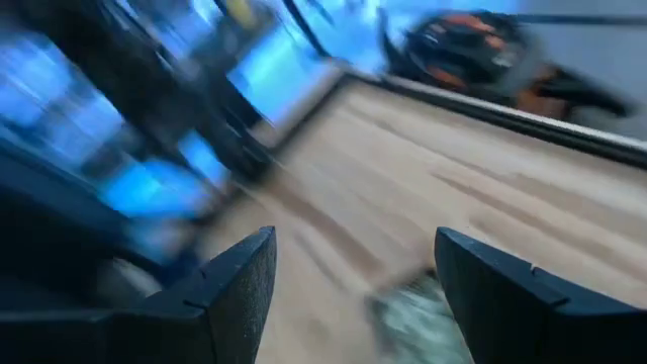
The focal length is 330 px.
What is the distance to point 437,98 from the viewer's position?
697 millimetres

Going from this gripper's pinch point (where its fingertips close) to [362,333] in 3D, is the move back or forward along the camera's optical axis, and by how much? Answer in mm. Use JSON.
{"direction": "forward", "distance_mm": 397}

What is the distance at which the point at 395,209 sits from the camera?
0.602 m

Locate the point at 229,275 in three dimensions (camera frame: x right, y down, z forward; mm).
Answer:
(-22, 20, 72)

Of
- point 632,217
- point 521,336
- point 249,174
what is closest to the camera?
point 521,336

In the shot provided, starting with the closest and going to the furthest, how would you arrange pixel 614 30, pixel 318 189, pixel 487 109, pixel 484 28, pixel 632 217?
pixel 632 217 → pixel 487 109 → pixel 318 189 → pixel 484 28 → pixel 614 30

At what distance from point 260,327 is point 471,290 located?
2.21 inches

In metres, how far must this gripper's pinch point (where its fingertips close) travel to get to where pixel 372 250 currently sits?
0.486

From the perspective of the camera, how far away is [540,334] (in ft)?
0.201

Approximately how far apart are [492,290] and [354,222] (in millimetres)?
562

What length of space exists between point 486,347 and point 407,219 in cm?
51.0

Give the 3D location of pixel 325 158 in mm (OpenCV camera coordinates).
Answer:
(-11, -58, 790)

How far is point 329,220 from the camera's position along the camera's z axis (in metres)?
0.671

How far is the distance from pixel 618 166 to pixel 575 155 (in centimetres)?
5.2

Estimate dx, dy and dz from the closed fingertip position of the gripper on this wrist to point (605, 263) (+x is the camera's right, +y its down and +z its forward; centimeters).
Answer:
(32.6, 8.1, 29.0)

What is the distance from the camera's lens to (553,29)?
176.6 cm

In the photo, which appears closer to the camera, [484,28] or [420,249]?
[420,249]

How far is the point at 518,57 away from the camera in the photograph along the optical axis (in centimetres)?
116.7

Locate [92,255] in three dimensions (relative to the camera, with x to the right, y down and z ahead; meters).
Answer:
(-0.599, 0.184, 0.824)

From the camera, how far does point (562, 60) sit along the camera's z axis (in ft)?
5.315

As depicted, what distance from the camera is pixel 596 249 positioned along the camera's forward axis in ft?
1.350

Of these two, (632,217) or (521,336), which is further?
(632,217)

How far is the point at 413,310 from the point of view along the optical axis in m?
0.436

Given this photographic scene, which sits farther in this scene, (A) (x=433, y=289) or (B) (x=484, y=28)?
(B) (x=484, y=28)

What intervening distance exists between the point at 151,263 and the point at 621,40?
82.47 inches

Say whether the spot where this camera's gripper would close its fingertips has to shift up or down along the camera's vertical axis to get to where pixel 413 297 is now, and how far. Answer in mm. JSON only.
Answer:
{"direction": "down", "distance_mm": 140}

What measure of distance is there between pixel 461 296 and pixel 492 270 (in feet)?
0.062
